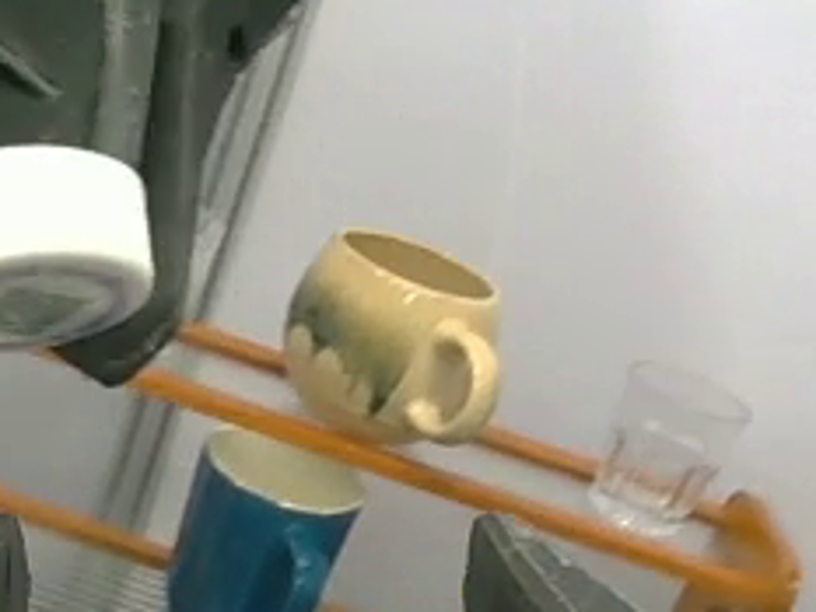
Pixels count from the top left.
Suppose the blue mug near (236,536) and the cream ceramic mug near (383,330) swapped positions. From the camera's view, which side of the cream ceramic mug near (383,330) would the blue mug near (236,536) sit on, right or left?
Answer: Right.
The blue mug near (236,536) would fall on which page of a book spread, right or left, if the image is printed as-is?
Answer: Left.
